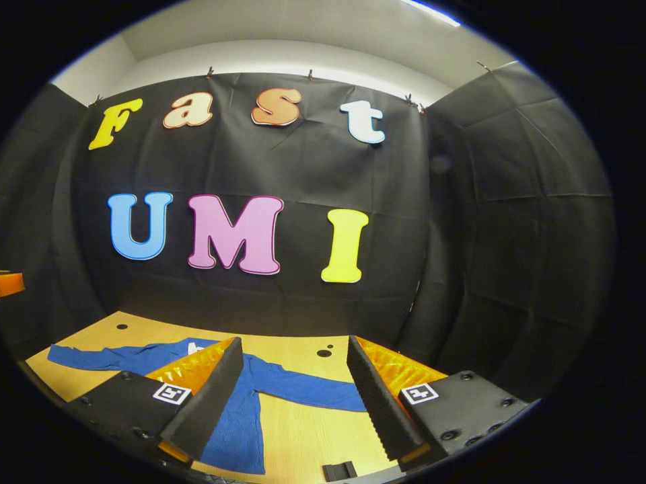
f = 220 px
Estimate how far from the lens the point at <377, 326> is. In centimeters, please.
roughly 90.0 centimeters
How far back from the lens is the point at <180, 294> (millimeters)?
roughly 702 millimeters
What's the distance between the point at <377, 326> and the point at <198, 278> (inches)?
roughly 31.8 inches
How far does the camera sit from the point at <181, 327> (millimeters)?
roughly 715 millimeters
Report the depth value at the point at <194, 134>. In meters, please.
roughly 0.661 meters
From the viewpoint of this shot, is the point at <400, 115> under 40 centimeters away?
no
